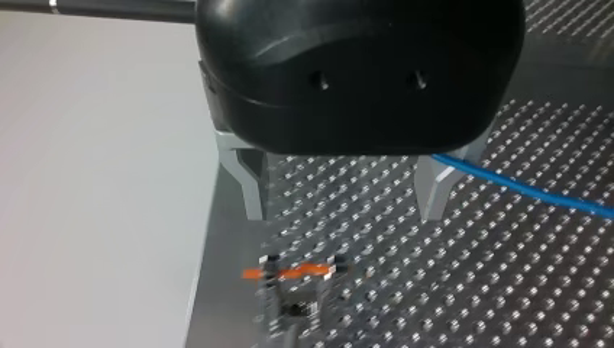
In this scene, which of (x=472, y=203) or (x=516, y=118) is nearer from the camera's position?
(x=472, y=203)

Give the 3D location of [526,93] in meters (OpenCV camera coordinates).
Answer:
(0.240, -0.105, 0.494)

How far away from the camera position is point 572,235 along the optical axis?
38.6 cm

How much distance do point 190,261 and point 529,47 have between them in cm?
47.7

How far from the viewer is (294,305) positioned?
0.200m

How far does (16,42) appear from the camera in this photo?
520mm

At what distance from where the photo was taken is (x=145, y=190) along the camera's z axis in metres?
0.389

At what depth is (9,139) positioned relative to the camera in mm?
421

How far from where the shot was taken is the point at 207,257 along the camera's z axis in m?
0.345

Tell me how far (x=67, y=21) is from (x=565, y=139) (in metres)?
0.602

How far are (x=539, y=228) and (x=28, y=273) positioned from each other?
0.419 m

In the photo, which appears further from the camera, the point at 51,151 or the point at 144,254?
the point at 51,151

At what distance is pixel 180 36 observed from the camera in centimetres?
54.7

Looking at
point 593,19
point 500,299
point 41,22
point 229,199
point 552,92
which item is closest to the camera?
point 500,299

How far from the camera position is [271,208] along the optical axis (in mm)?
377

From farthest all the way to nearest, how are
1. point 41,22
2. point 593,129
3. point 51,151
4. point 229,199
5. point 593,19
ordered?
point 593,19 → point 41,22 → point 593,129 → point 51,151 → point 229,199

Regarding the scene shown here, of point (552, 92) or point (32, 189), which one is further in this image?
point (552, 92)

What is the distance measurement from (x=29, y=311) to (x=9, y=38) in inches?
14.74

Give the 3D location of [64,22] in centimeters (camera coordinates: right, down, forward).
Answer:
(-31.2, -20.8, 55.6)

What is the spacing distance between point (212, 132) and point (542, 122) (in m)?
0.346

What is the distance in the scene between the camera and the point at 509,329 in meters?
0.330

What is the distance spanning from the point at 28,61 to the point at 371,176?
0.409 metres

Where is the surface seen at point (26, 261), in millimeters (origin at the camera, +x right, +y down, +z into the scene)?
(-219, 57, 340)
